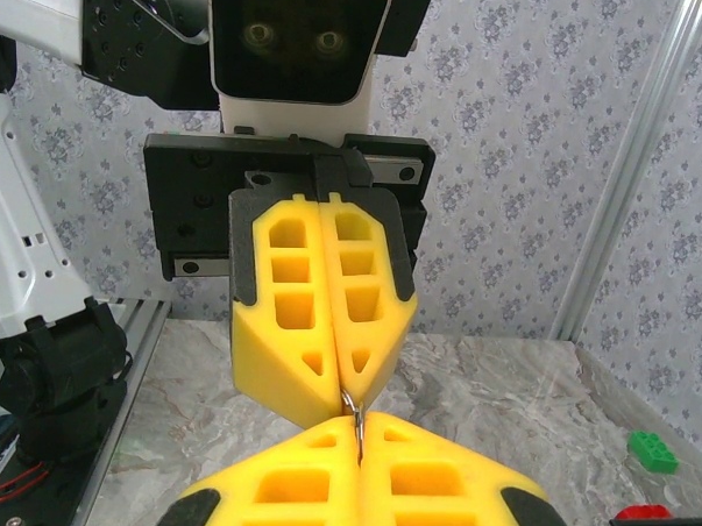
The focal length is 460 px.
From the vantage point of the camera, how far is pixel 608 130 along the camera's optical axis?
2.459 feet

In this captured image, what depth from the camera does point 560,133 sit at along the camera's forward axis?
738mm

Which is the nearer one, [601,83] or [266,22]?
[266,22]

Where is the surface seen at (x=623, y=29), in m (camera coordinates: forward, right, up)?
(0.690, 0.418, 0.358)

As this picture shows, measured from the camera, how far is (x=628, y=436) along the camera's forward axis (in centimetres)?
59.4

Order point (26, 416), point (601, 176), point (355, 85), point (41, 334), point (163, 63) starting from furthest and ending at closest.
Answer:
point (601, 176)
point (26, 416)
point (41, 334)
point (163, 63)
point (355, 85)

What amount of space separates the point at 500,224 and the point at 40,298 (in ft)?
2.183

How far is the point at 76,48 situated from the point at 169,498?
1.195 feet

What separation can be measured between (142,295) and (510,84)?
65.9 centimetres

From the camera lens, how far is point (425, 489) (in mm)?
73

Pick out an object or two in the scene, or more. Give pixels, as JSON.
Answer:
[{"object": "ring", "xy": [353, 410]}]

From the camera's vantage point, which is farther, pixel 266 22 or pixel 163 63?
pixel 163 63

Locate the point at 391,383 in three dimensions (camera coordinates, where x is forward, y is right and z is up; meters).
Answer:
(0.621, 0.056, -0.165)

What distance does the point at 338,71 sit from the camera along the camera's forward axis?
132mm

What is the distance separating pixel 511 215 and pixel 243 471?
77.6cm

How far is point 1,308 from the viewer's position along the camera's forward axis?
350 mm

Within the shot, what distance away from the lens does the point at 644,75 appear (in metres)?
0.723

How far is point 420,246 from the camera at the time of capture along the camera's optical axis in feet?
2.531
